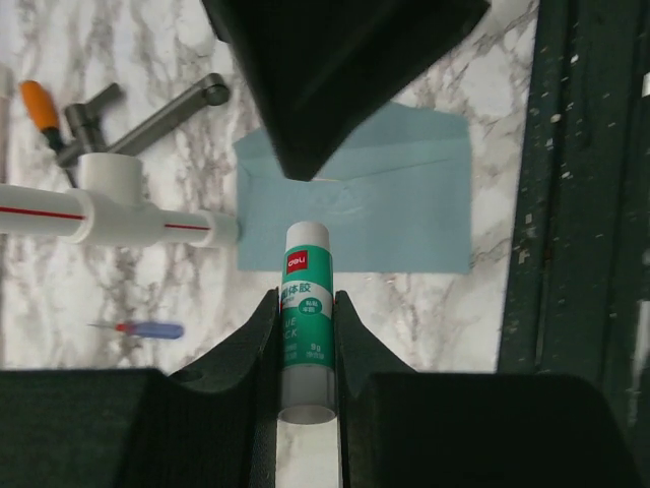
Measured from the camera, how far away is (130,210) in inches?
10.19

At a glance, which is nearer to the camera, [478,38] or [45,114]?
[478,38]

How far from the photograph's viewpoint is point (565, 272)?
11.88 inches

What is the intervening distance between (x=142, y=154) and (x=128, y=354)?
0.742ft

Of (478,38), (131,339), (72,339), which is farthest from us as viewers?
(72,339)

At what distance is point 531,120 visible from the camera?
1.021ft

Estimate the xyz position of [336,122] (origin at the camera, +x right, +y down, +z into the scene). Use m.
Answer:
(0.003, -0.040, 0.126)

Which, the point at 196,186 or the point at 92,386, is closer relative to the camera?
the point at 92,386

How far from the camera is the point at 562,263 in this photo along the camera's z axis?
30.3cm

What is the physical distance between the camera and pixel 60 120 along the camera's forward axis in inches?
19.22

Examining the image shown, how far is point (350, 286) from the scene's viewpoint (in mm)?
359

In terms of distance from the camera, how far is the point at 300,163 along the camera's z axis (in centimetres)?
13.5

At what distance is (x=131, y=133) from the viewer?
41.7 cm

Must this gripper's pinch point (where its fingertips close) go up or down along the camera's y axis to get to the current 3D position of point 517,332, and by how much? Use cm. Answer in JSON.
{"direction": "down", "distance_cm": 4.8}

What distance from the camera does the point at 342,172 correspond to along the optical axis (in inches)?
14.21

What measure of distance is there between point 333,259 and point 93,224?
195 millimetres

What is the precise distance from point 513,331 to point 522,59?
8.49 inches

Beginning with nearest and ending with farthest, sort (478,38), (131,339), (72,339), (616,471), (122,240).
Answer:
(616,471) < (122,240) < (478,38) < (131,339) < (72,339)

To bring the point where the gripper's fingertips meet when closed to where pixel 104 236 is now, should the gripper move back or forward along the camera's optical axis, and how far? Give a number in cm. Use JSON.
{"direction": "forward", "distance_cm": 9.7}

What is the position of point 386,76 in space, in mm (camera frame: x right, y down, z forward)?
(17, -50, 115)

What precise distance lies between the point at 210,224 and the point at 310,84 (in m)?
0.261

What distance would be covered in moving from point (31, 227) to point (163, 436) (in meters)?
0.220

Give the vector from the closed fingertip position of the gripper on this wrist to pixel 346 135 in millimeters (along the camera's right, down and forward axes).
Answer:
(13, -57, -16)

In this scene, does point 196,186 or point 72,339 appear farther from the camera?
point 72,339

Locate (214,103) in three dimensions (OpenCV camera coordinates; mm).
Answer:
(-114, -146, 398)

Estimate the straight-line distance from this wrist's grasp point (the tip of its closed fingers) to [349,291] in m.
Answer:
0.212

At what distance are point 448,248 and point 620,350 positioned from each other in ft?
0.465
